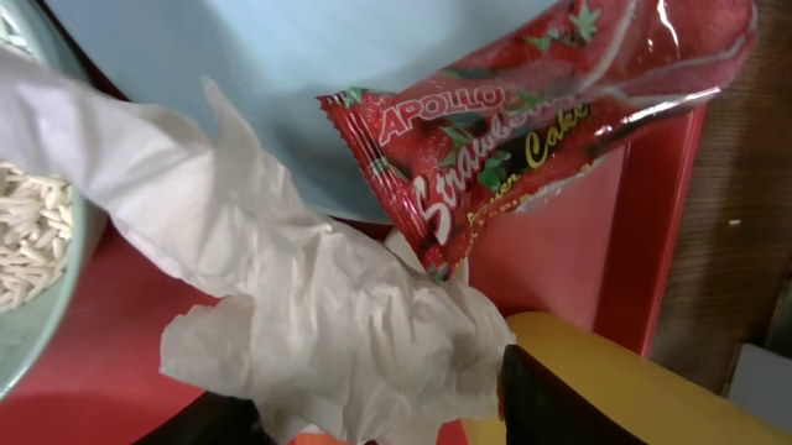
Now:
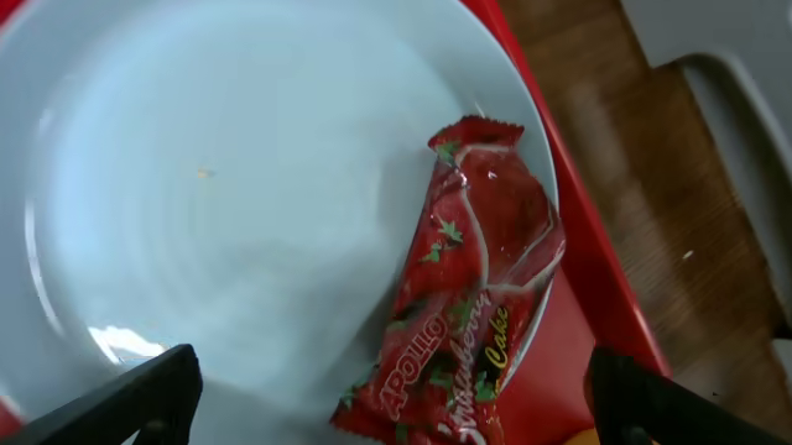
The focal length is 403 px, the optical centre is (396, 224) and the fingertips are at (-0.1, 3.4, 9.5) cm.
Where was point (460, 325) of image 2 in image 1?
[517, 109]
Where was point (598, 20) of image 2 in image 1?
out of view
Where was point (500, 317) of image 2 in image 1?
[574, 113]
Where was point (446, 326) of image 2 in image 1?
[502, 101]
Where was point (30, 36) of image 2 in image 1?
out of view
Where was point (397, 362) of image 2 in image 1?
[425, 96]
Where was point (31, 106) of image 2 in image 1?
out of view
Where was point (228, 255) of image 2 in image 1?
out of view
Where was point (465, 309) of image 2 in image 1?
[536, 100]
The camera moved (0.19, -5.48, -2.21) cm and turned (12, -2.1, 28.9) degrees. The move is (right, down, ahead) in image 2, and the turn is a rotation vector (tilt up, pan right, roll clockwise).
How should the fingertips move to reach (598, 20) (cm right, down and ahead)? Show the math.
Match in image 1: out of view, so can't triangulate
Depth by eye ≈ 19.4 cm
Right of the camera ≈ 9.9 cm
Down from the camera ≈ -9.9 cm
From the fingertips = (right, down, depth) − fingertips = (9.9, -9.9, 19.4) − (-0.1, 3.4, 9.5) = (10.0, -13.3, 9.9) cm
Between the fingers? no
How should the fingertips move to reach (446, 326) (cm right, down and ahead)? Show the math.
Match in image 1: (502, 101)
Lens distortion: small
Without the rotation = (502, 101) rotated by (-12, 2.1, -28.9) degrees = (462, 148)
Shift in y = 148 − 326 = -178 px
Pixels from centre = 148 − 224 = -76 px
Depth = (focal length × move down − pixels from centre × move ahead) / shift = (403 × (-5.48) − (-76) × (-2.21)) / (-178) = (-2208.44 − 167.96) / (-178) = -2376.4 / (-178) = 13.4 cm
Right of the camera = (x − centre x) × depth / focal length = (446 − 396) × 13.4 / 403 = 1.7 cm
Down from the camera = (y − centre y) × depth / focal length = (326 − 224) × 13.4 / 403 = 3.4 cm
From the fingertips = (right, down, depth) − fingertips = (1.7, 3.4, 13.4) − (-0.1, 3.4, 9.5) = (1.8, 0.0, 3.9) cm
Between the fingers? no
